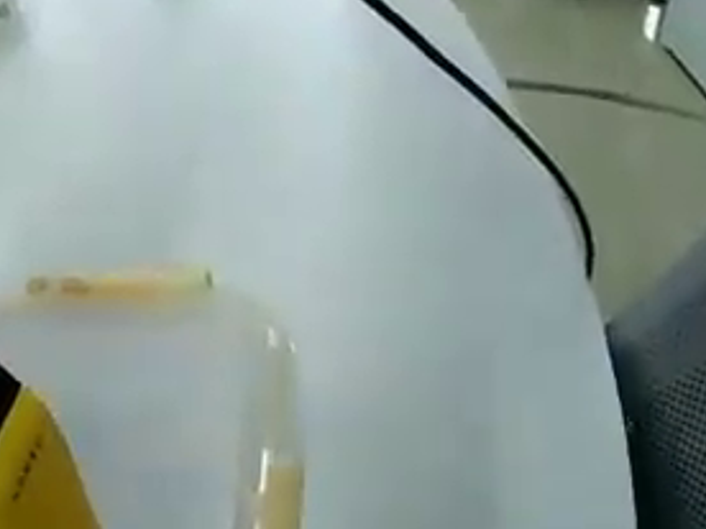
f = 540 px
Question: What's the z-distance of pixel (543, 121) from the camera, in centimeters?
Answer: approximately 182.3 centimeters

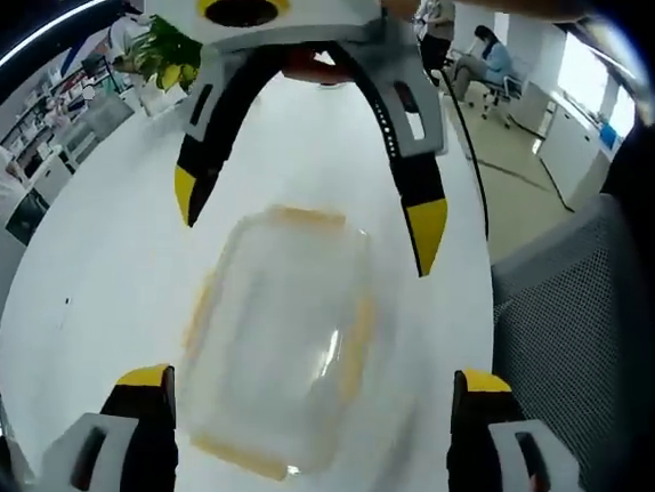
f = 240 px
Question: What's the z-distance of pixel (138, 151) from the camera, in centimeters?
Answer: approximately 44.0 centimeters

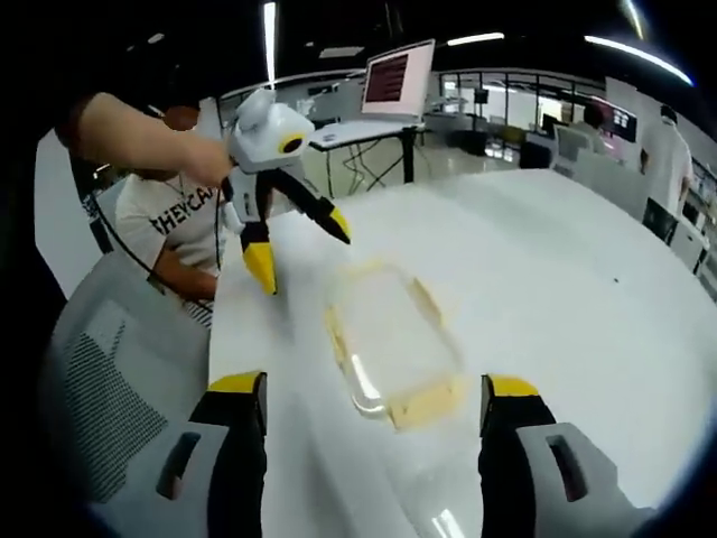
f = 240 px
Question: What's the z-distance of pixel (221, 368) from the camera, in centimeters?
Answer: approximately 21.1 centimeters

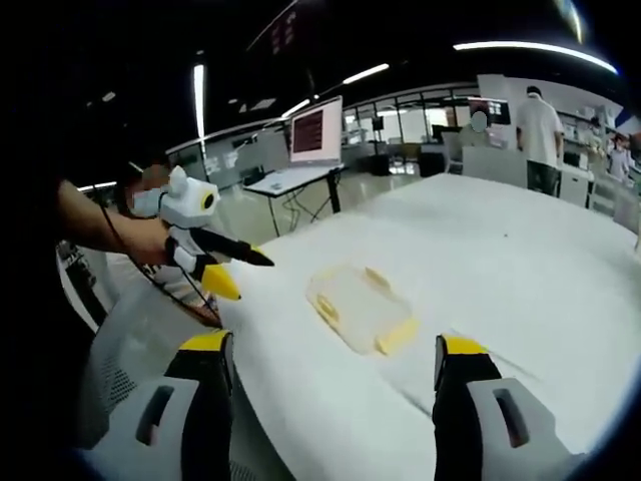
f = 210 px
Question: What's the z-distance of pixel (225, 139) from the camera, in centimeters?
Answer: approximately 439.1 centimeters

